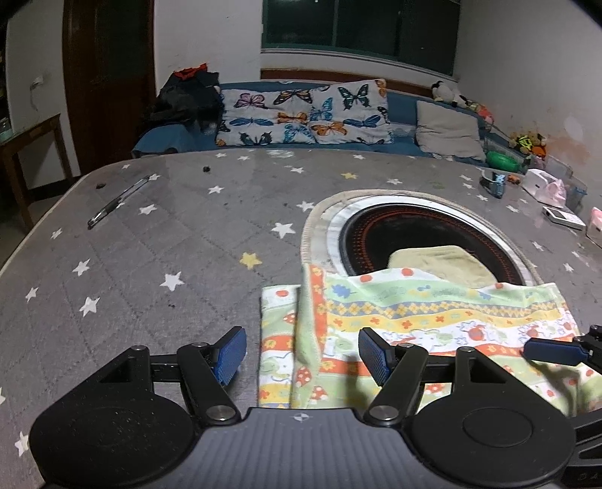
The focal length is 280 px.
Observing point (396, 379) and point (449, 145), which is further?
point (449, 145)

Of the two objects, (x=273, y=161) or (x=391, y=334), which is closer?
(x=391, y=334)

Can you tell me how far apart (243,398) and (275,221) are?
0.204 metres

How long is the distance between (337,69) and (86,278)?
2546mm

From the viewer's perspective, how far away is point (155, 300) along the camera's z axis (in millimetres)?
217

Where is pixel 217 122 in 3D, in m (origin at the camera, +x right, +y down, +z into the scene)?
(-0.550, -0.911, 1.561)

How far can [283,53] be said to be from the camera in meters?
1.900

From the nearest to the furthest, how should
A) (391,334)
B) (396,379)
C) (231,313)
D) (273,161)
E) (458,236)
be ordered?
(396,379), (391,334), (231,313), (458,236), (273,161)

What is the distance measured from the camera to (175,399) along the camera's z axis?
0.489ft

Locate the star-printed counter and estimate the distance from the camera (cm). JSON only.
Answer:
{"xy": [151, 245], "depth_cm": 27.4}

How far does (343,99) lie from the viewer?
1.620 meters

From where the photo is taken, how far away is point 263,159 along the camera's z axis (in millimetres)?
472

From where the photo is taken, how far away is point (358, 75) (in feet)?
6.383

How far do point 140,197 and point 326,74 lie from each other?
2108mm

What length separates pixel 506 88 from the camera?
1.592 metres

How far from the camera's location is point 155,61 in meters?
1.393

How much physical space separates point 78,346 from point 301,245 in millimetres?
236

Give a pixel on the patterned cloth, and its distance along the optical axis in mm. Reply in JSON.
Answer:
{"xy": [424, 324], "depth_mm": 195}

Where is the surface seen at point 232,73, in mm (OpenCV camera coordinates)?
(-502, -1354, 1590)
